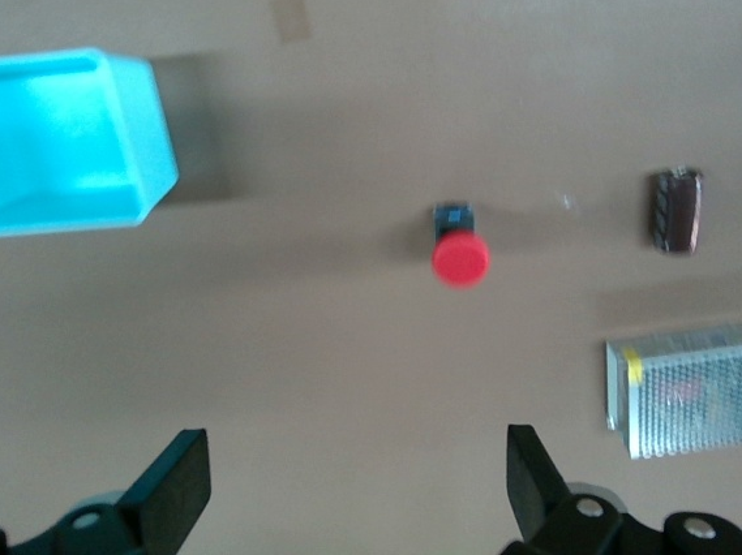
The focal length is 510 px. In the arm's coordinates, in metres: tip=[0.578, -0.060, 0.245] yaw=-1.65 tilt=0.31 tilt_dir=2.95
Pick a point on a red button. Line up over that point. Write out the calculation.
Red button: pixel (459, 256)
Where the gripper would land: (390, 203)
Gap right in the picture: about 0.048 m
Gap up in the picture: about -0.013 m
Picture right, in the arm's axes = (cos(yaw), sin(yaw)) = (cos(-1.65), sin(-1.65)) = (-0.079, -0.997)
Picture up, in the arm's axes = (-sin(yaw), cos(yaw)) = (0.997, -0.079)
Move = gap right * picture right + gap up * picture up = 0.048 * (-0.079, -0.997) + (-0.013) * (0.997, -0.079) = (-0.017, -0.047) m
Goal = tip + move = (0.578, -0.060) + (-0.017, -0.047) = (0.561, -0.107) m
Distance to move = sqrt((-0.017)^2 + (-0.047)^2) = 0.050 m
Lined up before moving (within 0.02 m)? 0.050 >= 0.02, so no
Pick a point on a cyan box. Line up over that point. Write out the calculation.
Cyan box: pixel (128, 150)
Where the gripper would land: (390, 203)
Gap right in the picture: about -0.163 m
Gap up in the picture: about 0.058 m
Picture right, in the arm's axes = (cos(yaw), sin(yaw)) = (cos(-1.65), sin(-1.65)) = (-0.079, -0.997)
Picture up, in the arm's axes = (-sin(yaw), cos(yaw)) = (0.997, -0.079)
Move = gap right * picture right + gap up * picture up = -0.163 * (-0.079, -0.997) + 0.058 * (0.997, -0.079) = (0.071, 0.158) m
Goal = tip + move = (0.578, -0.060) + (0.071, 0.158) = (0.649, 0.098) m
Distance to move = sqrt(0.071^2 + 0.158^2) = 0.173 m
Lined up before moving (within 0.02 m)? 0.173 >= 0.02, so no
